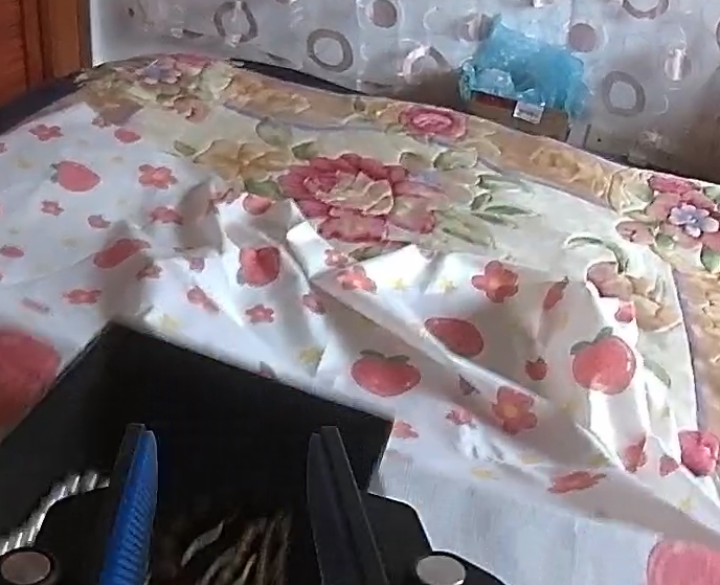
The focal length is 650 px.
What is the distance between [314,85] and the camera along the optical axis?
1360 millimetres

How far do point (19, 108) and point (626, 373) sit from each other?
106.2 cm

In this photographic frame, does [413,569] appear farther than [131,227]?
No

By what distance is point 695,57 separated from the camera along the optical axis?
64.97 inches

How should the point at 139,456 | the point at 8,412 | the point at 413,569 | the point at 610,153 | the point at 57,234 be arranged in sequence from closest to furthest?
the point at 413,569, the point at 139,456, the point at 8,412, the point at 57,234, the point at 610,153

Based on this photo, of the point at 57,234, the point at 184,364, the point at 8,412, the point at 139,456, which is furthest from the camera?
the point at 57,234

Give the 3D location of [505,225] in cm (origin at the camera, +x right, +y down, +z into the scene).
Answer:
(24.0, -10.7, 103.2)

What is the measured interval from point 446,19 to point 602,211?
99.7 centimetres

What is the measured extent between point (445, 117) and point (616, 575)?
113.7 centimetres

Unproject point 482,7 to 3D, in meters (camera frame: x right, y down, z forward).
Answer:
(0.401, -0.846, 1.798)

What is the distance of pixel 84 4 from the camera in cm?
200.0

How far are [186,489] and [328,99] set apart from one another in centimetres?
115.0

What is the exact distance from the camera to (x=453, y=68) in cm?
192.7

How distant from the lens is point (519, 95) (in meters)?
1.767

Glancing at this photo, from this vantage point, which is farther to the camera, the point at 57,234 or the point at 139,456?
the point at 57,234

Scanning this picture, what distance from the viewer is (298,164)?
1.103 m

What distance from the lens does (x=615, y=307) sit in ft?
2.411

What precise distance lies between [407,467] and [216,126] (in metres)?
0.998

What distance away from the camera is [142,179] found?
0.965 m

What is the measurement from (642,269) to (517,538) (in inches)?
33.16

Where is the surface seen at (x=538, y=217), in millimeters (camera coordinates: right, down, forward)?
(308, -126, 1070)

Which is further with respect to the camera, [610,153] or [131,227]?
[610,153]

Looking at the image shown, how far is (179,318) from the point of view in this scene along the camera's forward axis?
62.5 cm
